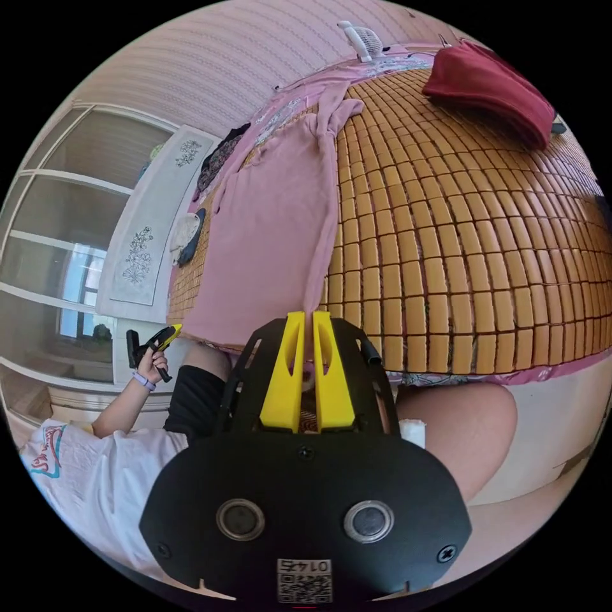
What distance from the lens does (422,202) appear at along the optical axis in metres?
0.177

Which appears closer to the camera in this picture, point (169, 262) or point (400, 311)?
point (400, 311)

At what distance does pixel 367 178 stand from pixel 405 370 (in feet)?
0.940

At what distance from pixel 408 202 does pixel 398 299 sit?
134 millimetres

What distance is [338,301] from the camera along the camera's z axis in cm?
23.9

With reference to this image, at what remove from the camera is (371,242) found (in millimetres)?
218

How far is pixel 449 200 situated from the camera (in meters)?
0.154

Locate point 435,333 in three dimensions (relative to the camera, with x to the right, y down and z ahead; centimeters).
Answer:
(13.6, 2.3, 16.3)

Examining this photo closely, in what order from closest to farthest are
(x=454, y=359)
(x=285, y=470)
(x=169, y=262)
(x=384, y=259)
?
(x=285, y=470), (x=454, y=359), (x=384, y=259), (x=169, y=262)

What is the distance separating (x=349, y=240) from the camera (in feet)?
0.788

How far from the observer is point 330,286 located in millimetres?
250

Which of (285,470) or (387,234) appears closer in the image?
(285,470)

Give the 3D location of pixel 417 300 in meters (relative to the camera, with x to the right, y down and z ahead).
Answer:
(0.122, -0.013, 0.176)

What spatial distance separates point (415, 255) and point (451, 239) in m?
0.049

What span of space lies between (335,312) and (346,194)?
19.4 cm

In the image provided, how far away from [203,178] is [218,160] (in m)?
0.220

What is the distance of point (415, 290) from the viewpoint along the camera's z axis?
179mm

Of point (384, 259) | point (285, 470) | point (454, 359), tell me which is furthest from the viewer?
point (384, 259)

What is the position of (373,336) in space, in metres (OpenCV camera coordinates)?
(0.079, 0.029, 0.205)

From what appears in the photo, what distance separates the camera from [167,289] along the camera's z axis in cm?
111.9

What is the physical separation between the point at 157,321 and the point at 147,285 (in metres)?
0.277

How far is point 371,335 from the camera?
0.677 feet
